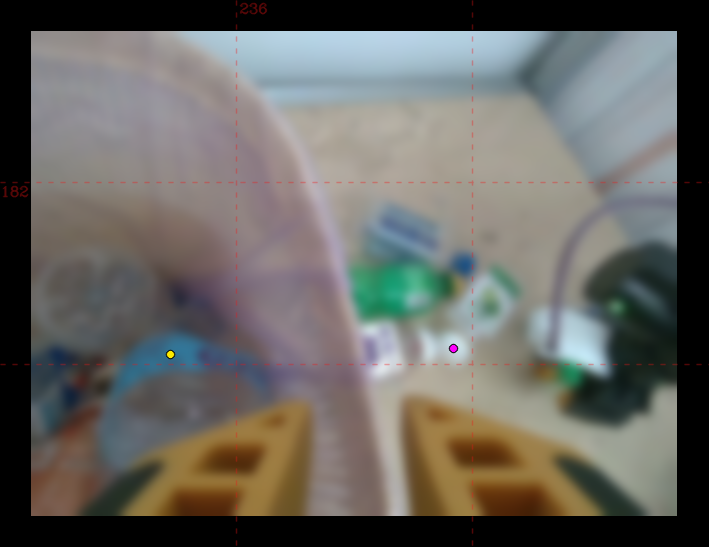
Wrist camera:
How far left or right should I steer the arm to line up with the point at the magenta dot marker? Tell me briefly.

I'd say 11.4 centimetres right.

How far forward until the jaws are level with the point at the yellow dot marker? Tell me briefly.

The point at the yellow dot marker: 6.8 centimetres.

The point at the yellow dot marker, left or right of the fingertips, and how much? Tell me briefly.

8.0 centimetres left, more or less.

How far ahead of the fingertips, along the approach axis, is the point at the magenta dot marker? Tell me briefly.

Estimated 29.2 centimetres.

